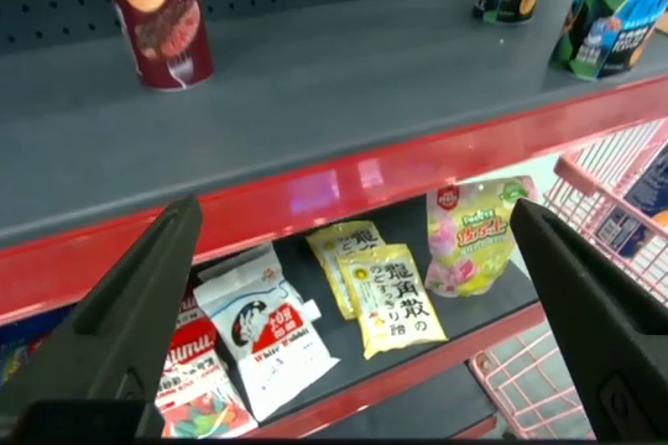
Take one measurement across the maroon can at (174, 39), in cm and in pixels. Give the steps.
Physical size ≈ 6.0 cm
Endpoints: (131, 48), (206, 34)
Size in the image = √((206 - 131)² + (48 - 34)²) = 76 px
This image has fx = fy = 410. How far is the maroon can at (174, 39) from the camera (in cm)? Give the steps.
Distance = focal length · physical size / size in the image = 410 · 6.0 / 76 = 32.4 cm
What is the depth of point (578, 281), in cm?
9.4
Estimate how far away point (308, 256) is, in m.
0.722
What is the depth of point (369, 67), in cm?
36.3
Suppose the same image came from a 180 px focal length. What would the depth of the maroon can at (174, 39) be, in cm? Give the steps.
Distance = focal length · physical size / size in the image = 180 · 6.0 / 76 = 14.2 cm
